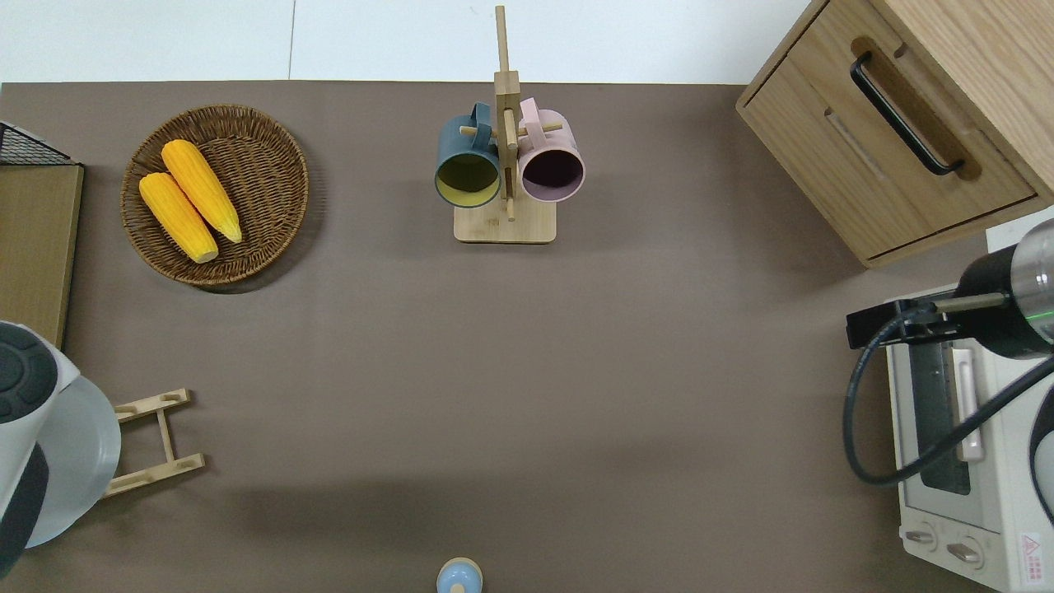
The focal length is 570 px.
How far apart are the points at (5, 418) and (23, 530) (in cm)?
8.1
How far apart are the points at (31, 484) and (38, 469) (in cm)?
1.0
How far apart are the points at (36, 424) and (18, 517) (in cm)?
6.0
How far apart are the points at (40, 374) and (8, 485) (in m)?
0.071
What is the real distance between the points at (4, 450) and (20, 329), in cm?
7.5
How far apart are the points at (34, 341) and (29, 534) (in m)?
0.124
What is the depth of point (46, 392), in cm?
35.8
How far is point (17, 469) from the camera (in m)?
0.363
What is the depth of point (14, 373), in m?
0.348
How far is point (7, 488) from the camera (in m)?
0.354
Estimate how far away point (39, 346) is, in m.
0.368
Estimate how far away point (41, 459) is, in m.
0.383
